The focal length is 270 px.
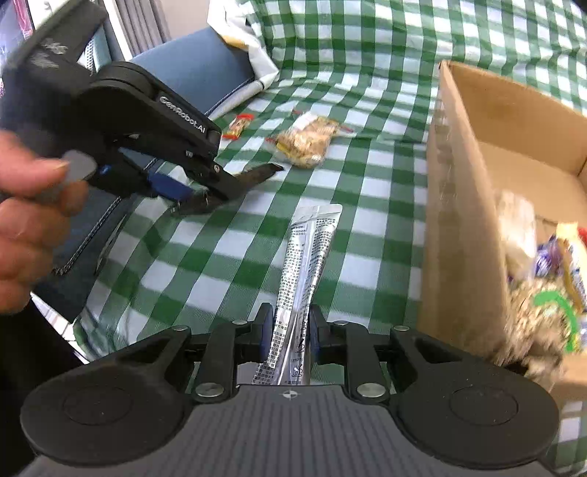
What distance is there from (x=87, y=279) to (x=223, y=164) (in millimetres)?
230

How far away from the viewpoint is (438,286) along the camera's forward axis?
168mm

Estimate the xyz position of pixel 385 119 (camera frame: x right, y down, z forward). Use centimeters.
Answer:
(14.9, -20.1, 38.3)

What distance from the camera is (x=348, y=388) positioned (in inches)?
2.28

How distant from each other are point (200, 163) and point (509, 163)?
369 mm

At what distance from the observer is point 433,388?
0.174ft

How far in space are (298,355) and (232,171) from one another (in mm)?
274

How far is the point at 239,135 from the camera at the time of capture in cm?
39.9

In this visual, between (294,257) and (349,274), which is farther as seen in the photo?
(349,274)

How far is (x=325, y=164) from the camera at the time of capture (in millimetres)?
332

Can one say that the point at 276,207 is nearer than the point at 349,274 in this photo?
No

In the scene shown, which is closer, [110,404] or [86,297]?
[110,404]

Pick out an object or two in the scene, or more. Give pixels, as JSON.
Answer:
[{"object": "cardboard box", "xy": [466, 235]}]

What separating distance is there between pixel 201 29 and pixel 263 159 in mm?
335

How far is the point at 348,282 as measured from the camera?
0.749ft

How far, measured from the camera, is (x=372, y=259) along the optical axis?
9.43 inches

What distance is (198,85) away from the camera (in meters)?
0.369

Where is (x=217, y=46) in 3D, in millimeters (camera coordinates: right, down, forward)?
(-135, -363, 388)
